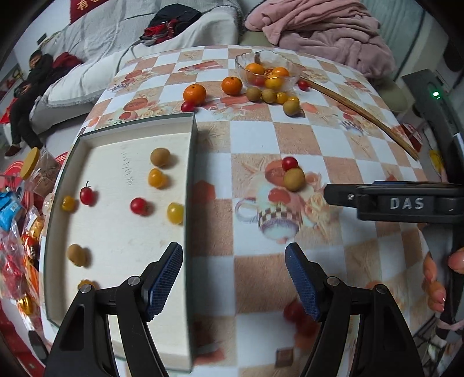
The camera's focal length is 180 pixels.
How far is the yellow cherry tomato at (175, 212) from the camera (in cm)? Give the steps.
Physical span ≈ 2.2 cm
Opposite edges: (175, 202), (175, 224)
Span in the image = 224 − 202 = 22 px
Distance from the camera = focal length × physical span ÷ span in the image = 180 × 2.2 ÷ 22 = 18.0 cm
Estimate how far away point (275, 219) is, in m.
0.194
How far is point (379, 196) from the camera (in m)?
0.081
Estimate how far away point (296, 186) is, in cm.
19.4
